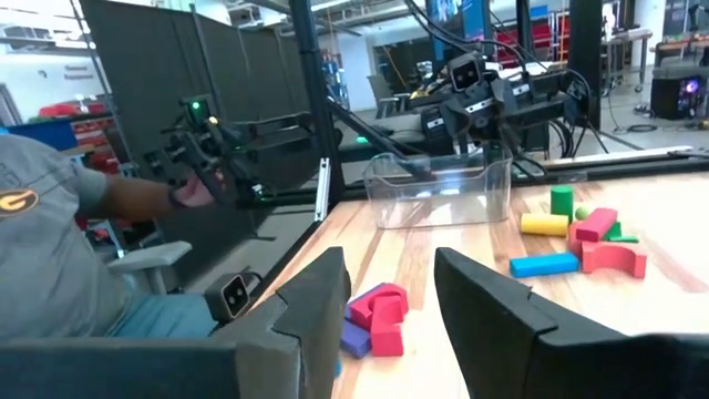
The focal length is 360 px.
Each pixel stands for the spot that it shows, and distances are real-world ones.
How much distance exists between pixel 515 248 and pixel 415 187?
0.598ft

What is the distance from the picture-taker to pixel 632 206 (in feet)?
1.859

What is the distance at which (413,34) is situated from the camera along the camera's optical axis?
3929 mm

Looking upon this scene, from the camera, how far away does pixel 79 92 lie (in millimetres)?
3607

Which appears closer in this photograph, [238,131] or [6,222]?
[6,222]

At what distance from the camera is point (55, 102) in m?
3.400

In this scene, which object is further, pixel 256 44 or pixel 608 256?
pixel 256 44

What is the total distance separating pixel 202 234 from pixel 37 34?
9.173 ft

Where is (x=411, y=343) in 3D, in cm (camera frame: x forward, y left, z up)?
(37.1, -5.2, -14.4)

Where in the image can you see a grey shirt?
(55, 255)

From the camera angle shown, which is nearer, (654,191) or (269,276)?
(269,276)

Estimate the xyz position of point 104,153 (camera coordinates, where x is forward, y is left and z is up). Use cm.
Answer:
(272.0, 194.6, 37.4)

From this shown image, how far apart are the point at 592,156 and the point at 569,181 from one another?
150 millimetres

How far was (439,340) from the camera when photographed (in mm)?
368

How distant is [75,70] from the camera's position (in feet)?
11.819

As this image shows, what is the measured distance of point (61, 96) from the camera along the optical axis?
3.451 m

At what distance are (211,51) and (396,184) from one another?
1966 mm

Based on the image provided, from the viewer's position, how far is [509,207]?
649 millimetres
